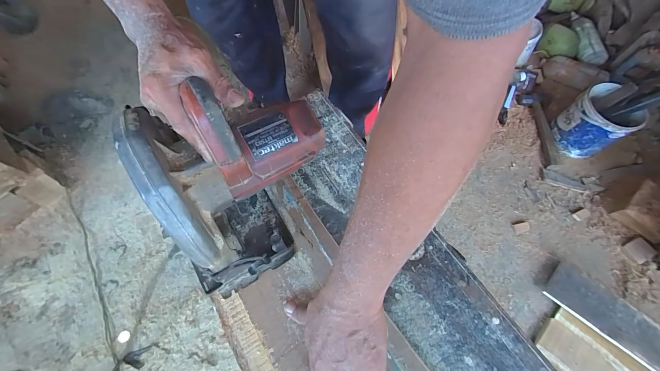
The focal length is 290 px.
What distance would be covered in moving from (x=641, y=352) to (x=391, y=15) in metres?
1.083

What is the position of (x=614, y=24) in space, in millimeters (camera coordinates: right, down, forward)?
(1375, -776, 1426)

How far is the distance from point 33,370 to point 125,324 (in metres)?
0.238

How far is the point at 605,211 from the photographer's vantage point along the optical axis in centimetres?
102.1

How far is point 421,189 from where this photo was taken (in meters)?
0.191

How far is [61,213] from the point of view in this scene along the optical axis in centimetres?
90.5

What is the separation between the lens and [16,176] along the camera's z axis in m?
0.801

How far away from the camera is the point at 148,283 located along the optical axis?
2.846 ft

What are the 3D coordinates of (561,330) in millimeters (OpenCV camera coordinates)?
(649, 407, 827)

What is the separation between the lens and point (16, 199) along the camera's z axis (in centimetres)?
83.9

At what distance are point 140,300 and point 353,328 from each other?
820 millimetres

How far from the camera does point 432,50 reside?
0.520ft

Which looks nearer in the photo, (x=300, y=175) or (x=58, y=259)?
(x=300, y=175)

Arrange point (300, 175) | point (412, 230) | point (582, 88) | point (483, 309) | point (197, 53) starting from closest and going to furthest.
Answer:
point (412, 230) < point (197, 53) < point (483, 309) < point (300, 175) < point (582, 88)

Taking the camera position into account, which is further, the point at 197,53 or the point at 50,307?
the point at 50,307

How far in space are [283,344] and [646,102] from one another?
132.4 centimetres

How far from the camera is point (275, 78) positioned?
860 millimetres

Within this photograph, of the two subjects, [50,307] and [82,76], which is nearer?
[50,307]

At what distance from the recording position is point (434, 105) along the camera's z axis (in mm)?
165

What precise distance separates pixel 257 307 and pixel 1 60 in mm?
1904

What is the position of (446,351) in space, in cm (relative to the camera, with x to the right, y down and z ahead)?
(15.3, 21.9, 38.8)

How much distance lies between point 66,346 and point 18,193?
0.448 metres

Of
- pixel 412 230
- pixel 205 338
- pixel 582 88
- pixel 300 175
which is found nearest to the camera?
pixel 412 230
